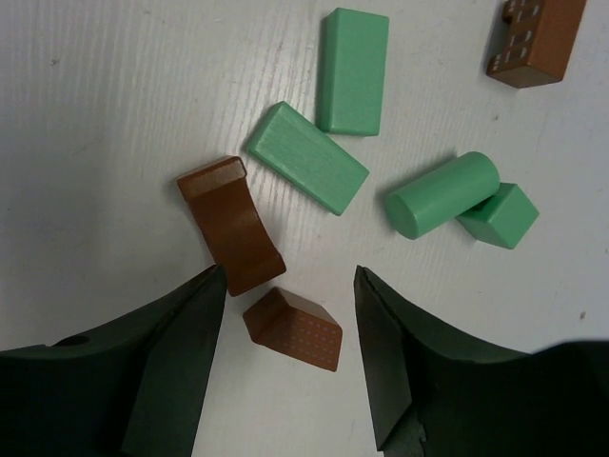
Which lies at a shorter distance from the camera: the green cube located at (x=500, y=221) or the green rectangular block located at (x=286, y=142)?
The green rectangular block is in front.
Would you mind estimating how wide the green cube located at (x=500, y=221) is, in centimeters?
3.7 centimeters wide.
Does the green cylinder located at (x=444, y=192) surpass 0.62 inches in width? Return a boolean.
True
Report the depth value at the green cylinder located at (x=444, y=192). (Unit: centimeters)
Approximately 20.4 centimeters.
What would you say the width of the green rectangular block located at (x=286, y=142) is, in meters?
It measures about 0.028 meters.
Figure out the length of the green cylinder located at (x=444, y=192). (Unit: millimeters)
Roughly 65 millimeters at its longest.
